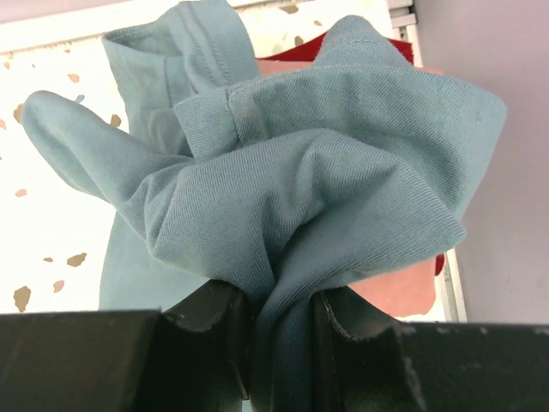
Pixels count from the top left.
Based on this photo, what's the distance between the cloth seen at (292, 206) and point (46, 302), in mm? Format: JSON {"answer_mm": 307}
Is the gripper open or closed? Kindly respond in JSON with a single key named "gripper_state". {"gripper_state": "closed"}
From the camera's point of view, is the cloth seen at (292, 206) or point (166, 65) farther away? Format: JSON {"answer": "point (166, 65)"}
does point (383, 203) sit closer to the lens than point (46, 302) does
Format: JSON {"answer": true}
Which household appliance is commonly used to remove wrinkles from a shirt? A clothes iron
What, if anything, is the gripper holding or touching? The gripper is holding a piece of blue-grey fabric.
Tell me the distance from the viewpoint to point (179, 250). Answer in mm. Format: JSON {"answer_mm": 100}
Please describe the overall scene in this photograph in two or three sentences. A bunched piece of blue-grey ribbed fabric fills the centre of the view, with black gripper fingers at the bottom edge. Behind it are salmon-pink and dark red materials lying on a white surface with brown and tan speckles. A plain greyish-purple surface runs along the right side.
